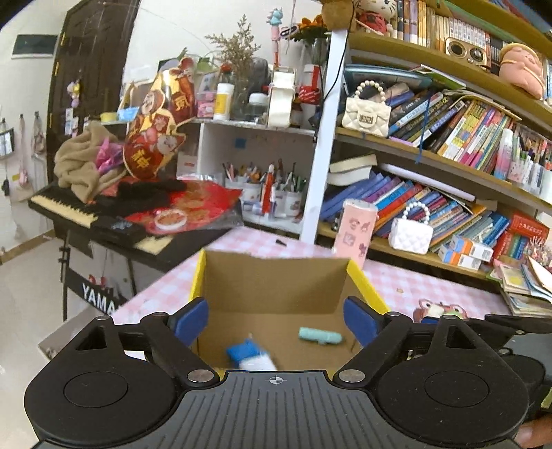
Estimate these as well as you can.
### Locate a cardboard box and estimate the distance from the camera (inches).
(276,276), 16 inches

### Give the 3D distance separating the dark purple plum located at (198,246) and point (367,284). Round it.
no dark purple plum in this image

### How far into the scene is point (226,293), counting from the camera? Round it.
16 inches

